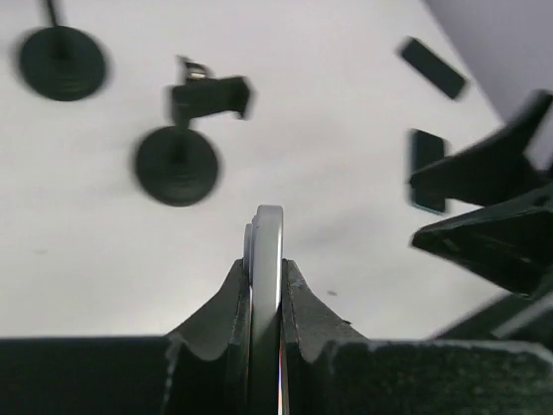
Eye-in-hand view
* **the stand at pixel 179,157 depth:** 48.2 cm
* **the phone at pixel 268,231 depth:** 11.4 cm
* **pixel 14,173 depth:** 43.4 cm
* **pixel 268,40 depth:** 64.0 cm
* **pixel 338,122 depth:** 61.5 cm
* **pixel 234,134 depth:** 54.7 cm
